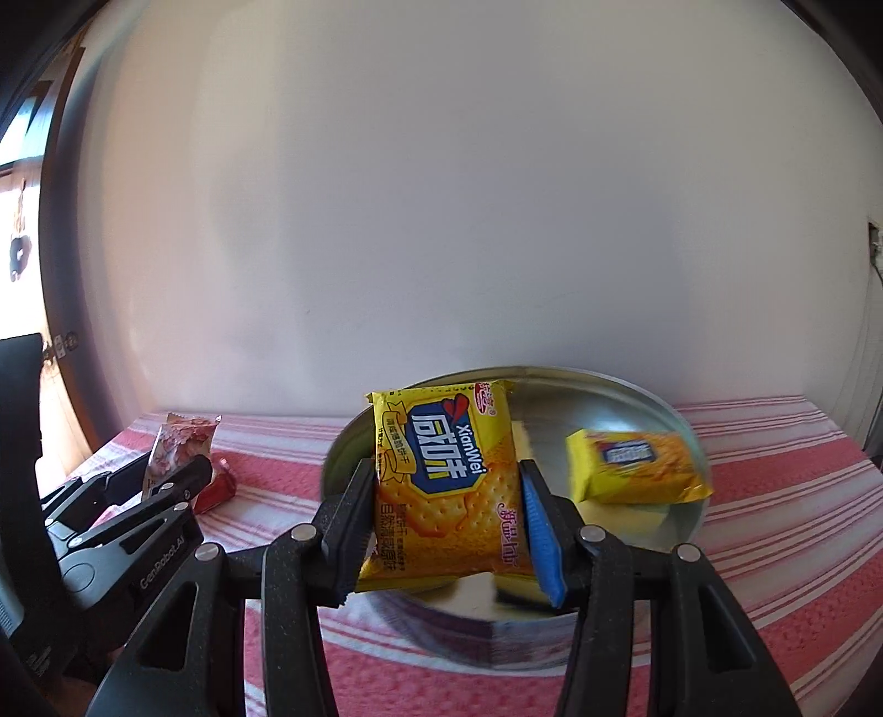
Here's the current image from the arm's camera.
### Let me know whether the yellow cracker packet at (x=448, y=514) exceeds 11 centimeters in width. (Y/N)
N

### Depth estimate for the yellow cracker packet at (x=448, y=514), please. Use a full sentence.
The range from the camera to the yellow cracker packet at (x=448, y=514) is 3.9 inches.

